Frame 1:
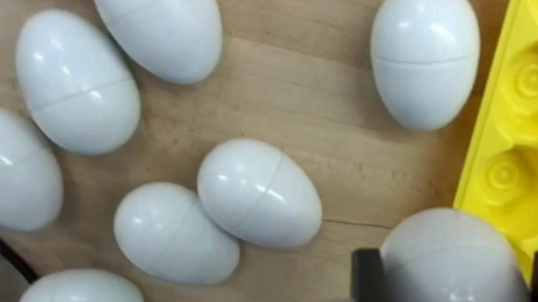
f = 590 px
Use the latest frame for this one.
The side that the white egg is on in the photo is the left.
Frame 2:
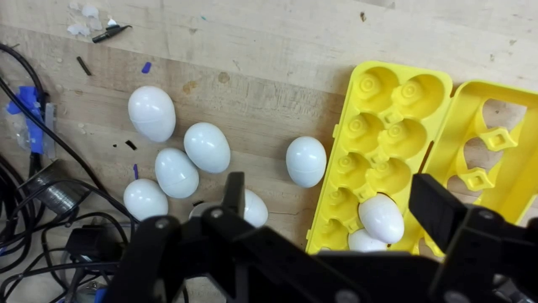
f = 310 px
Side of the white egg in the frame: left.
